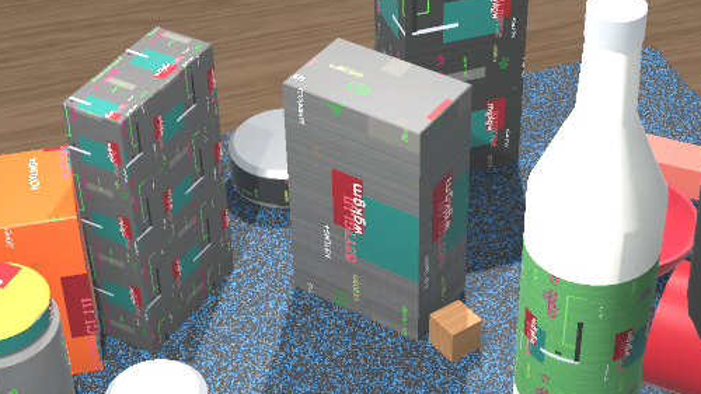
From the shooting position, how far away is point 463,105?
91.4 centimetres

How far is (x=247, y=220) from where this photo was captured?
1083 mm

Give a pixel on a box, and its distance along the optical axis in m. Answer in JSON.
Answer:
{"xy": [34, 234], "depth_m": 0.889}

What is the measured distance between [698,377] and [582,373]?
83 millimetres

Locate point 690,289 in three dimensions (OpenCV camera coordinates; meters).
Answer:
(0.175, 0.048, 0.766)

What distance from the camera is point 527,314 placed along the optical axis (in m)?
0.843

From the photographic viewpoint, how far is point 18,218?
887 mm

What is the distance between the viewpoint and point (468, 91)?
91.4cm

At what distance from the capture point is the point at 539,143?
1148mm

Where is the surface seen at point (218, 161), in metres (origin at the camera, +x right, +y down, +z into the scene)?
(-0.086, -0.023, 0.977)

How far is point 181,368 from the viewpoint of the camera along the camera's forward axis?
0.779 meters

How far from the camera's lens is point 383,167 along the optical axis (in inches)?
35.80
